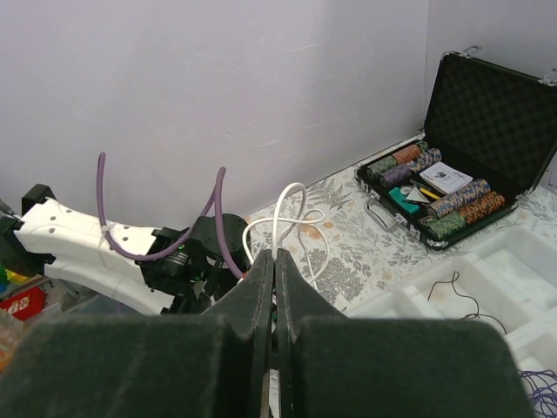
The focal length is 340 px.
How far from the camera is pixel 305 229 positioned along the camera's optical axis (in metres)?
0.808

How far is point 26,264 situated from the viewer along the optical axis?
486 millimetres

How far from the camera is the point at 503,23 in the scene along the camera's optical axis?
2.171 ft

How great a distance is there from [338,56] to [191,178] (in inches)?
17.52

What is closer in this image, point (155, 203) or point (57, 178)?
point (57, 178)

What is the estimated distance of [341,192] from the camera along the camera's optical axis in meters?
0.867

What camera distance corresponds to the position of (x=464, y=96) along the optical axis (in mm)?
751

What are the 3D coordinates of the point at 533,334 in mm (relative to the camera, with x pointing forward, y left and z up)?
(463, -348, -167)

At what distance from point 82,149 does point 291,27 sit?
494mm

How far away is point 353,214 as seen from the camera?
2.638ft

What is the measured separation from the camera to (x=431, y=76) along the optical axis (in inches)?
35.23

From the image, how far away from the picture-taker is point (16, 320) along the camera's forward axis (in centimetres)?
81.2

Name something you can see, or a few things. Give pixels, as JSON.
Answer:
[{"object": "white cable", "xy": [291, 196]}]

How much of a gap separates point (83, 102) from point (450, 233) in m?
0.741

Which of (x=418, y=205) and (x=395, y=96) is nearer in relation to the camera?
(x=418, y=205)

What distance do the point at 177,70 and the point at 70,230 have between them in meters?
0.376

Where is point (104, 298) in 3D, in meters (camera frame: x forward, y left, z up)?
(0.813, 0.419, -0.205)

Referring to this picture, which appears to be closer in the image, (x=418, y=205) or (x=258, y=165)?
(x=418, y=205)
